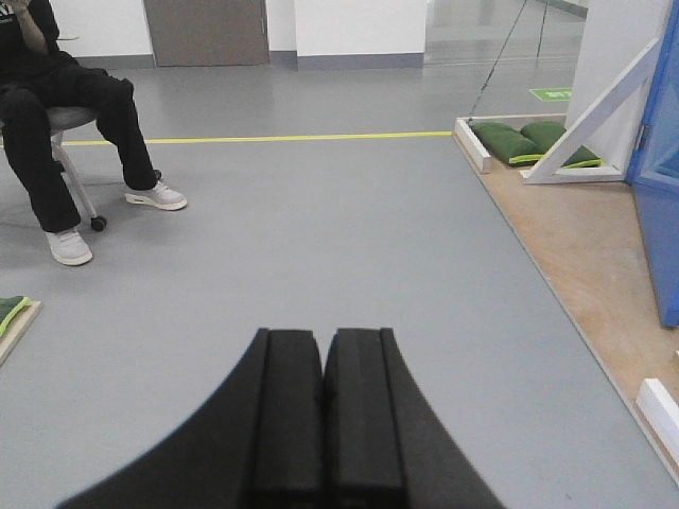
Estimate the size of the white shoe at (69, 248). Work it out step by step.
True span ≈ 12.9 cm
Endpoints: (64, 230), (75, 265)
Apparent span = √((75 - 64)² + (265 - 230)²) = 37 px
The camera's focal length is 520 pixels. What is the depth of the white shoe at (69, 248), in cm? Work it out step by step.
Depth = focal length · true span / apparent span = 520 · 12.9 / 37 = 181.3 cm
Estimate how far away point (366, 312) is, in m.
1.525
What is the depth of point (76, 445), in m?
1.160
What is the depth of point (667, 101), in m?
1.855
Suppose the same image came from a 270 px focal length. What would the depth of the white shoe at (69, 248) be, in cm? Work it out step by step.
Depth = focal length · true span / apparent span = 270 · 12.9 / 37 = 94.1 cm
